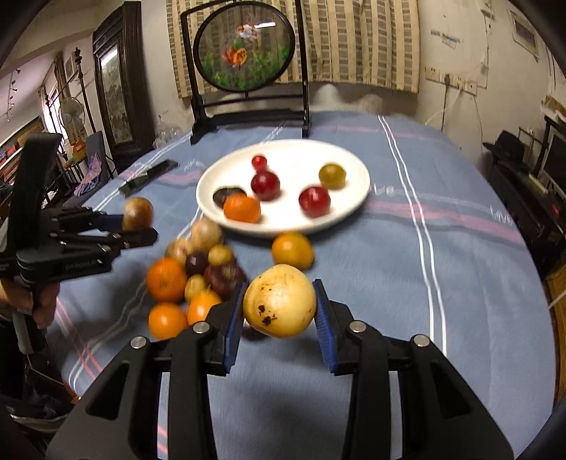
Q: Suppose the fingers open to 1.4 centimeters. Is the pale yellow fruit located at (279, 300) narrow enough to slip between them? Write 1 for yes and 0 for no.
A: 0
Q: Please say whether the big orange located at (166, 280) appears left or right of the pale yellow fruit located at (279, 300) in the photo.
A: left
Q: Look at the pale yellow fruit located at (279, 300). Is the big orange located at (166, 280) closer to the camera than that, or farther?
A: farther
